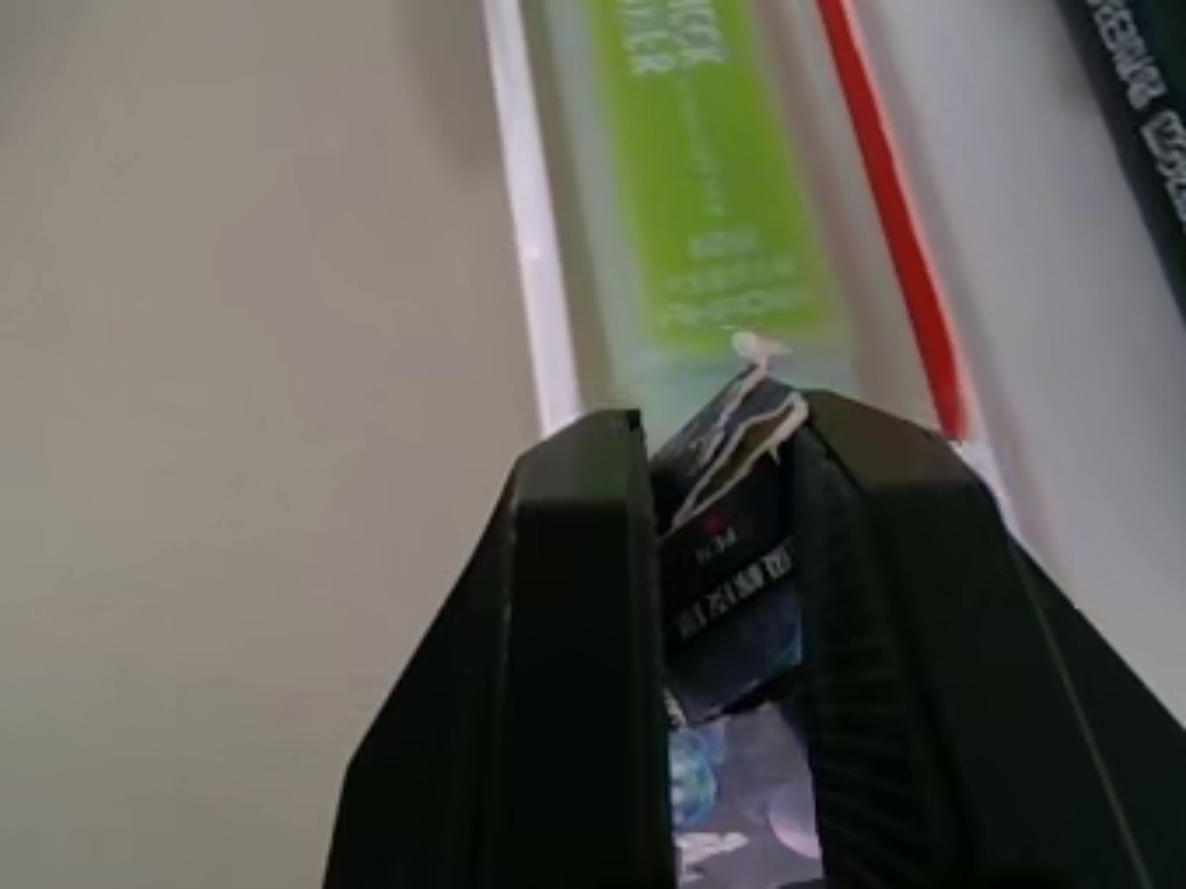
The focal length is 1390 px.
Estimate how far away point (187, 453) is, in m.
0.144
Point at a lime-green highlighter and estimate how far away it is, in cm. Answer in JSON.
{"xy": [708, 257], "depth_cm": 13.4}
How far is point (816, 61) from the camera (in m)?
0.152
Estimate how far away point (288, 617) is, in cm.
13.5
